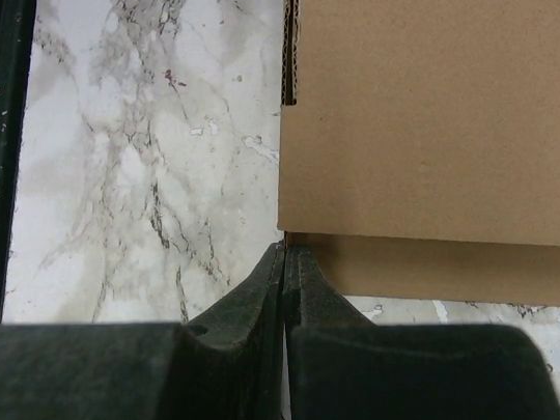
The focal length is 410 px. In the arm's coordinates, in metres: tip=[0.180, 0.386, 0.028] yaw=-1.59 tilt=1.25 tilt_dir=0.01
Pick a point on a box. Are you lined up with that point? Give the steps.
Box: pixel (457, 158)
Where the gripper would land if lowered vertically: (288, 251)
Offset right in the picture ≈ 0.057 m
Offset up in the picture ≈ 0.020 m
Picture right, in the arm's axes = (cos(yaw), sin(yaw)) = (cos(-1.59), sin(-1.59)) = (-0.019, -1.000)
Picture up, in the arm's axes = (-sin(yaw), cos(yaw)) = (1.000, -0.019)
Move = offset right × picture right + offset up × picture up = 0.057 × (-0.019, -1.000) + 0.020 × (1.000, -0.019) = (0.019, -0.057) m
Goal = tip + move = (0.180, 0.386) + (0.019, -0.057) = (0.199, 0.329) m
Length of the move = √(0.019² + (-0.057)²) = 0.060 m
Lined up (within 0.02 m)? 0.060 ≥ 0.02, so no
